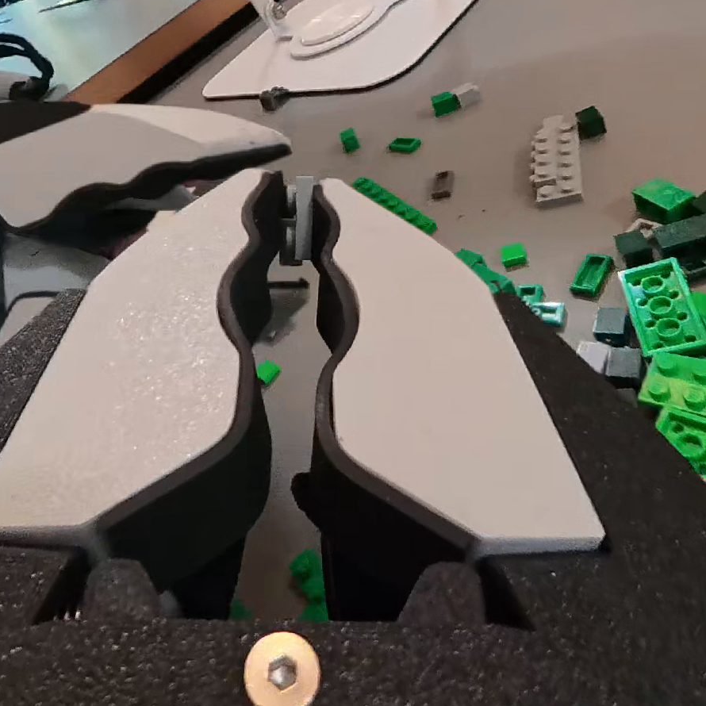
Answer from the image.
### Point (628,389) closer than 4 in to the lens? Write 1 for yes and 0 for no.
0

### Find the depth of point (458,396). Report lengths in inches. Tell me briefly.
Around 3.2 in.

### Say the depth of point (368,534). Report lengths in inches. Tell me briefly.
Looks like 3.0 in.

### From where this photo was taken, how far away is point (389,646) (inches)? Tell me briefly.
2.3 in or so.

### I'd like the distance from the camera to point (571,30). Report lengths in inches. Tell me briefly.
12.5 in, roughly.

### Along the viewing direction, how far away is point (608,374) (inches)? Answer in a sentence.
The camera is 7.1 in from point (608,374).

### If I'm looking through this camera, how far away is point (447,457) (inches)? Answer in a sentence.
It's about 3.0 in away.

